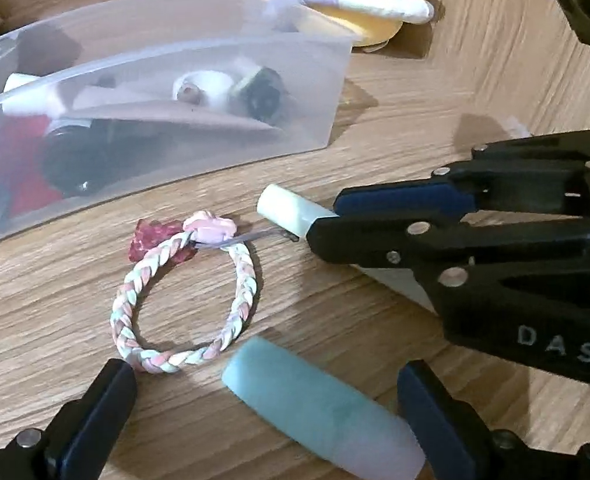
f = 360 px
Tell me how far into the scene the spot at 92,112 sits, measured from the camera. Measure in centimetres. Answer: Around 12.5cm
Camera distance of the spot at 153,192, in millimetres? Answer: Around 173mm
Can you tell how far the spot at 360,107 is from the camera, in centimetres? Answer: Around 25.5cm
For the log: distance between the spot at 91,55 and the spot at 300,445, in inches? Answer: Around 11.5in
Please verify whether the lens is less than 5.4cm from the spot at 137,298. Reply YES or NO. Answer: NO
